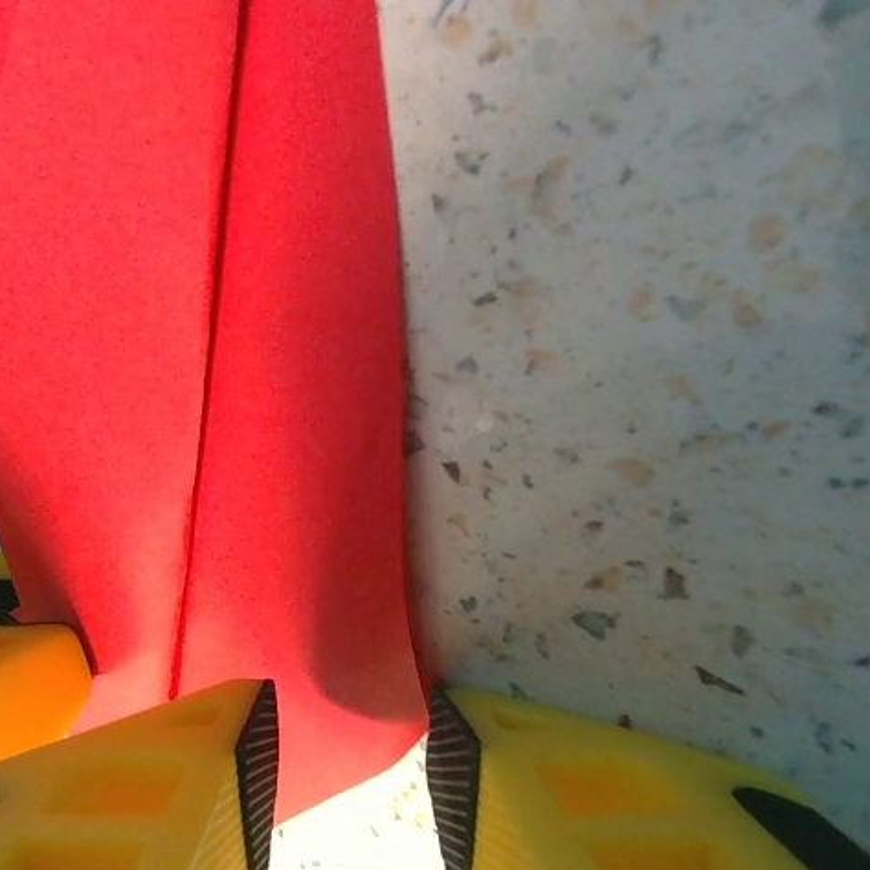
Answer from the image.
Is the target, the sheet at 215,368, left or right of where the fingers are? Pretty sure it's left.
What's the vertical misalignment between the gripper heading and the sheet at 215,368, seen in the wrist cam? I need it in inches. 1.6 inches up relative to the gripper axis.
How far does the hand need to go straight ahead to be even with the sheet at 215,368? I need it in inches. It's 0.8 inches.
